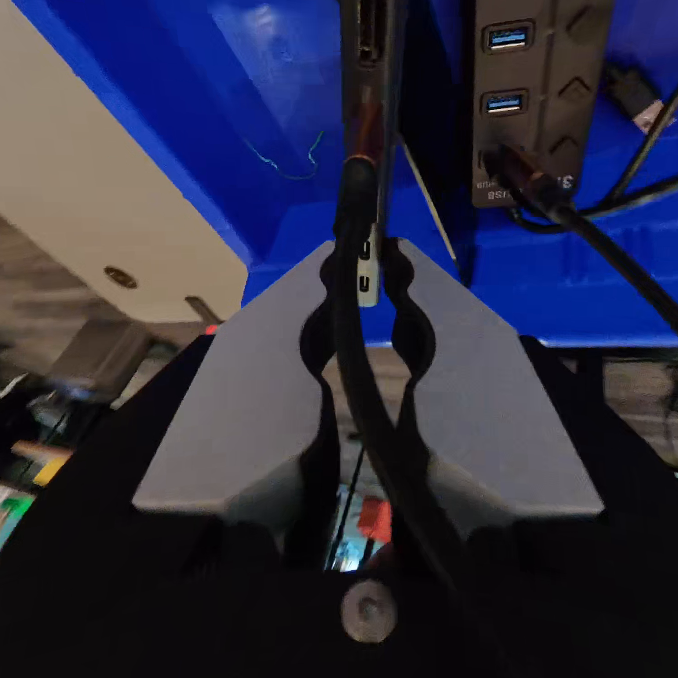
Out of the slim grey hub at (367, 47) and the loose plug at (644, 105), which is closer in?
slim grey hub
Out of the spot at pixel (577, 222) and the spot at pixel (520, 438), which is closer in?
spot at pixel (520, 438)
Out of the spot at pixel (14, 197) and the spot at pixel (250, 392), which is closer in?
spot at pixel (250, 392)
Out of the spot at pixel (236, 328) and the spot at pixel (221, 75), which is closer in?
spot at pixel (236, 328)
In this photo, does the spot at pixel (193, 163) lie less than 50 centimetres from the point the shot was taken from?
yes
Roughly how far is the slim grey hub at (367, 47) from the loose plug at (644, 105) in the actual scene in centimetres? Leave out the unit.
16.2
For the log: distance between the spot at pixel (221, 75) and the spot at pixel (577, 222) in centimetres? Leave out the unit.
20.5
